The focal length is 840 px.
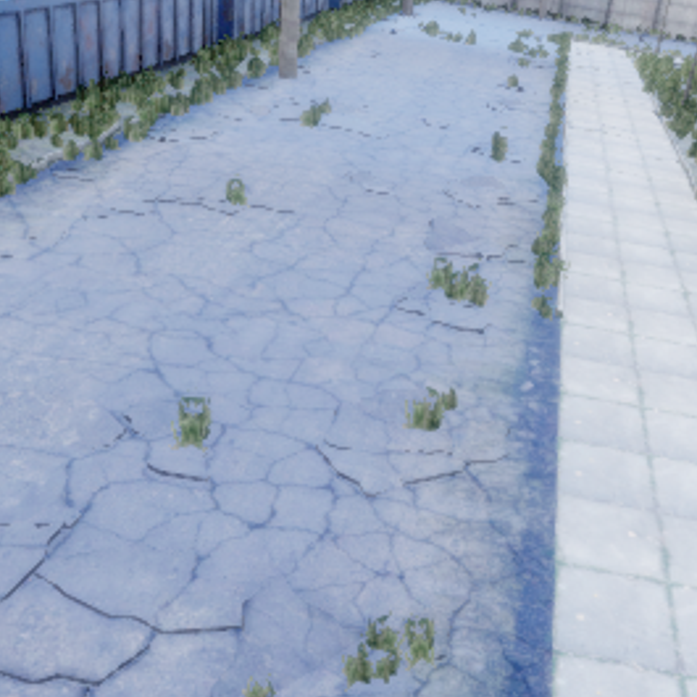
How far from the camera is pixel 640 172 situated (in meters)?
19.3

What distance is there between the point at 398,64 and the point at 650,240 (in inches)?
631

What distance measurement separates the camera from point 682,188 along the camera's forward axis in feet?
60.6

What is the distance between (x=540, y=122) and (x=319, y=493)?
1786 centimetres

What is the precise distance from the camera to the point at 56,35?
18138mm

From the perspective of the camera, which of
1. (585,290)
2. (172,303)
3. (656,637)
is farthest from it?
(585,290)

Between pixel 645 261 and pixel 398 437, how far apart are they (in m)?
7.40

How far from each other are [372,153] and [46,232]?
781 cm

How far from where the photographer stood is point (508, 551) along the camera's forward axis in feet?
24.1

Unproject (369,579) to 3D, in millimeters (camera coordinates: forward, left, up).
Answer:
(6982, -215, -1871)

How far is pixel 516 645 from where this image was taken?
6.43 m

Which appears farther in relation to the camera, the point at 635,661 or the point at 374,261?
the point at 374,261

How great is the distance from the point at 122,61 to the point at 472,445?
52.2 feet

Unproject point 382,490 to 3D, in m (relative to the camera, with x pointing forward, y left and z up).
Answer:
(7.98, -0.37, -1.32)

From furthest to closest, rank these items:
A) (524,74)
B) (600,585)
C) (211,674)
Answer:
(524,74)
(600,585)
(211,674)

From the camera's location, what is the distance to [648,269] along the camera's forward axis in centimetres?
1368

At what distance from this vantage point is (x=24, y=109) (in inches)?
705

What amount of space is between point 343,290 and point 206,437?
395 centimetres

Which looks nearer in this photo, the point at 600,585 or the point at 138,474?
the point at 600,585

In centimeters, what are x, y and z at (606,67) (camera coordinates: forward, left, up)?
(3411, -1102, 1201)

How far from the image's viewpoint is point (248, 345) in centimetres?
1027

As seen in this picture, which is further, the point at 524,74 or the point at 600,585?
the point at 524,74

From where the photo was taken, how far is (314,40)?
30768 millimetres
